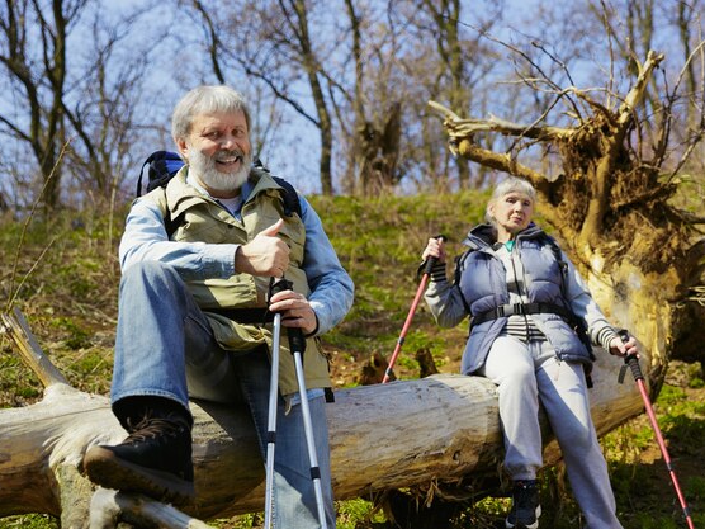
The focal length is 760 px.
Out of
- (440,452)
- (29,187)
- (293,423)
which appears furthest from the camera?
(29,187)

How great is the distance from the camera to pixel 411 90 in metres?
20.0

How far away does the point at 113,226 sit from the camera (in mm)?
10953

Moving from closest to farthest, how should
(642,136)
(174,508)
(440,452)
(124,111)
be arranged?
(174,508)
(440,452)
(642,136)
(124,111)

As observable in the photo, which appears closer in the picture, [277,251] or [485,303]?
[277,251]

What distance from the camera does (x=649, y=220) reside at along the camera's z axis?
634 cm

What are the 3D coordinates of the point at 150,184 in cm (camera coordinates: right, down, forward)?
(-101, -40, 384)

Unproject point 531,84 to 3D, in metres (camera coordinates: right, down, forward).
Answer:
(1.51, -1.52, 6.41)

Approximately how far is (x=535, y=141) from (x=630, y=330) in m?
1.80

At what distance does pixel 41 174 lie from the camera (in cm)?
1290

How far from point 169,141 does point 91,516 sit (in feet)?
49.5

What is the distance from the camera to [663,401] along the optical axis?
23.4ft

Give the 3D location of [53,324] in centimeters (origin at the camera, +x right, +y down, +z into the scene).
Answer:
(-283, 56, 728)

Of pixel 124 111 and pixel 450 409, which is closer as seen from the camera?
pixel 450 409

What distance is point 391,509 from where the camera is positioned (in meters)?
4.54

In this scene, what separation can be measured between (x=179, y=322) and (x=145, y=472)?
2.03 ft

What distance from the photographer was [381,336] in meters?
8.40

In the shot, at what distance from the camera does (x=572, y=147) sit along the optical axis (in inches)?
255

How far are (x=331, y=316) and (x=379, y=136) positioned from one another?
38.0 feet

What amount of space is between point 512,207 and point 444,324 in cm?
90

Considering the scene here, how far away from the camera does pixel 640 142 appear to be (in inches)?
249

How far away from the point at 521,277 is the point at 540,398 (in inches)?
31.1
